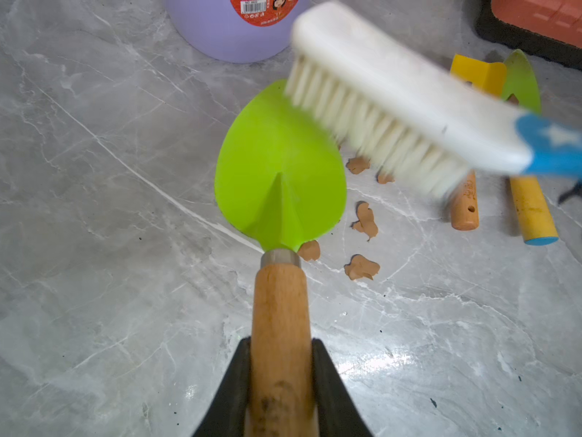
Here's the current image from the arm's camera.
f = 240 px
Question: Does the gap between the lens and the soil at [366, 221] exceed 10 centimeters? Write 1 for yes and 0 for no.
Answer: 1

Question: Depth order question: does the orange-red tool case at [554, 23] come after the hand trowel at [277, 181] going away from the camera? Write 1 for yes and 0 for no.
Answer: 1

Question: Length of the straight line joining the soil at [366, 221] and the bucket at [203, 30]?
Answer: 24 centimeters

Question: What's the z-distance of the green-bladed trowel at [532, 211] from the camera?
Answer: 26 centimeters

Question: If I'm looking through this camera, how far away is the bucket at [203, 30]?
Answer: 22 centimeters

Question: Give me the range from the camera to the grey marble table at [83, 227].
Answer: 23 centimeters

Question: does the camera sit more than 20 centimeters from the yellow-bladed trowel at [465, 204]
Write 1 for yes and 0 for no.
Answer: 1

Question: Which is the far one, the spot at [81, 89] or the spot at [437, 171]?
Answer: The spot at [81, 89]

